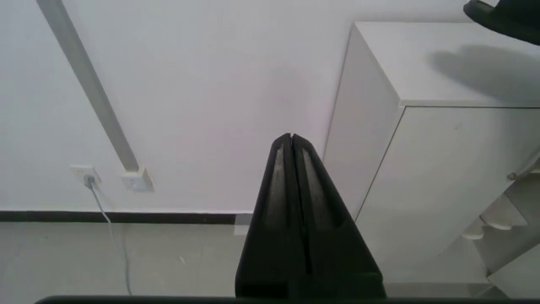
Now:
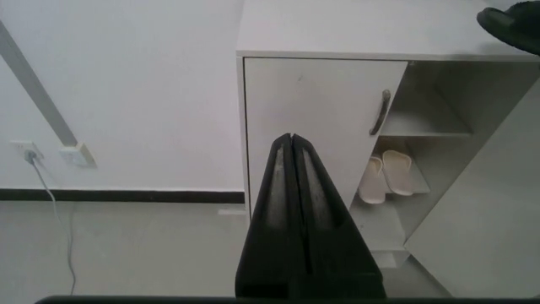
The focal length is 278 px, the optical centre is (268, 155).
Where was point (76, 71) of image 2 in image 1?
[152, 98]
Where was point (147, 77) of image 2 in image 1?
[226, 103]
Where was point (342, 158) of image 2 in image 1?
[465, 201]
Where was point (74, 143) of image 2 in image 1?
[136, 169]
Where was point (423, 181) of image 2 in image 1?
[516, 211]
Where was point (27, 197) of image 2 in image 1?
[79, 219]
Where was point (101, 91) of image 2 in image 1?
[175, 118]
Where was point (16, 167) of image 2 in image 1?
[73, 191]
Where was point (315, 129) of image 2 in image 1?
[450, 175]
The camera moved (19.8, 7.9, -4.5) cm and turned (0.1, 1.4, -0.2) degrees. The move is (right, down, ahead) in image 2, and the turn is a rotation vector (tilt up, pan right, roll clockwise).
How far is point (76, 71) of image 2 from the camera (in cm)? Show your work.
In image 1: (152, 98)
Lens distortion: small
Corrected for the turn = (152, 98) rotated by (-0.1, -1.4, 0.2) degrees = (144, 97)
Shift in x = 144 - 76 = 68 px
Pixels from centre = 144 - 268 = -124 px
Depth = (focal length * move right - pixels from centre * move ahead) / shift = (278 * 19.8 - (-124) * (-4.5)) / 68 = (5504.4 - 558) / 68 = 4946.4 / 68 = 72.7 cm
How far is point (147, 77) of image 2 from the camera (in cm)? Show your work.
In image 1: (226, 103)
Lens distortion: small
Corrected for the turn = (226, 103) rotated by (-0.1, -1.4, 0.2) degrees = (219, 103)
Shift in x = 219 - 147 = 72 px
Pixels from centre = 219 - 268 = -49 px
Depth = (focal length * move right - pixels from centre * move ahead) / shift = (278 * 19.8 - (-49) * (-4.5)) / 72 = (5504.4 - 220.5) / 72 = 5283.9 / 72 = 73.4 cm
